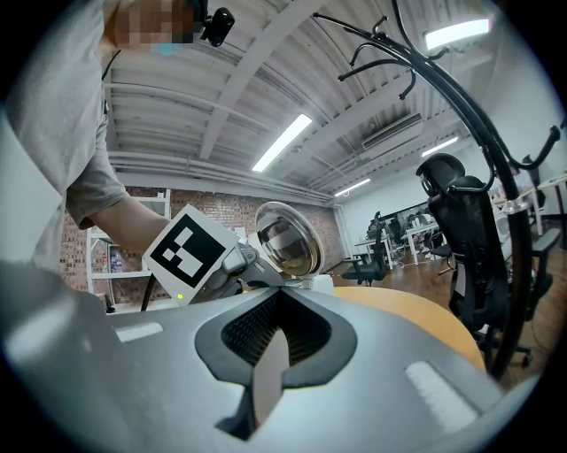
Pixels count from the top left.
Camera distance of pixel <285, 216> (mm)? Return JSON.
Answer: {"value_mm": 167}
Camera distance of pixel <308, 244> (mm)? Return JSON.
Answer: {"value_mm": 157}
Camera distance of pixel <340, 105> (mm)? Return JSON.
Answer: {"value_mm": 1659}
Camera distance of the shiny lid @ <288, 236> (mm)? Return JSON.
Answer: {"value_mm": 176}
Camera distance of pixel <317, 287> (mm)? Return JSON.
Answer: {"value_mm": 197}
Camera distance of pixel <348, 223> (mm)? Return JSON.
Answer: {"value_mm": 4799}
